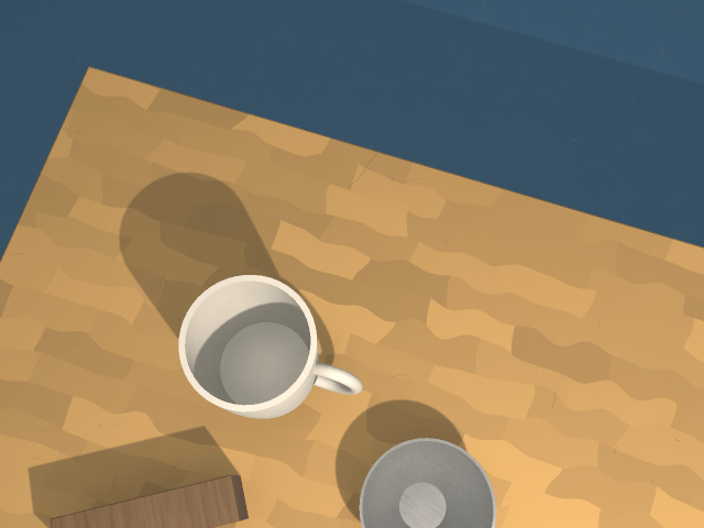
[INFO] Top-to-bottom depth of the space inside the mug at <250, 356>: 5.0in
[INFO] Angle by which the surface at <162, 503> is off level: 0°
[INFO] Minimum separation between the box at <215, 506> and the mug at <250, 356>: 1.8in
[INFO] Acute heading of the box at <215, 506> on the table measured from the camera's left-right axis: 13°
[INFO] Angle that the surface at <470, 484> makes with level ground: 55°
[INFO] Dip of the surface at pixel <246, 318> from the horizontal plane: 86°
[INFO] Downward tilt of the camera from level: 74°
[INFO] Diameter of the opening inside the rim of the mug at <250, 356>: 3.5in
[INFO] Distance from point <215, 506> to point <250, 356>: 5.4in
